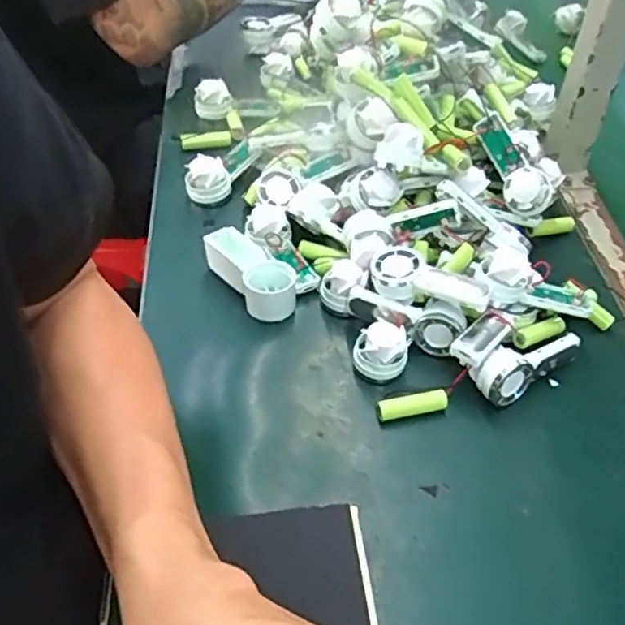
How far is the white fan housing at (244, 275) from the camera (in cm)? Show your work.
Opposite edges: (217, 230), (290, 316)
Physical size ≈ 9.4 cm
Size in the image = √((290 − 217)² + (316 − 230)²) = 113 px
Focal length ≈ 630 px
Depth = focal length × physical size / size in the image = 630 × 9.4 / 113 = 52.4 cm
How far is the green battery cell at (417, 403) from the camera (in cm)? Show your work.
Opposite edges: (377, 412), (448, 398)
Physical size ≈ 5.3 cm
Size in the image = √((448 − 377)² + (412 − 398)²) = 72 px
Depth = focal length × physical size / size in the image = 630 × 5.3 / 72 = 46.4 cm
